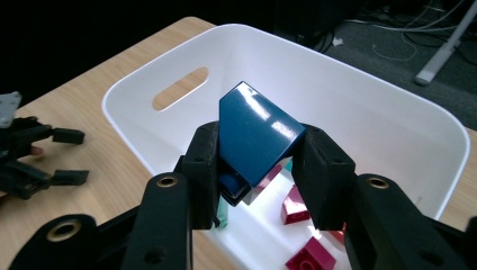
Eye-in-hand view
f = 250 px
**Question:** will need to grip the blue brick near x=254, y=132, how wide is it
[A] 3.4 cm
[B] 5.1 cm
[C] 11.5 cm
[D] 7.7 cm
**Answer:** A

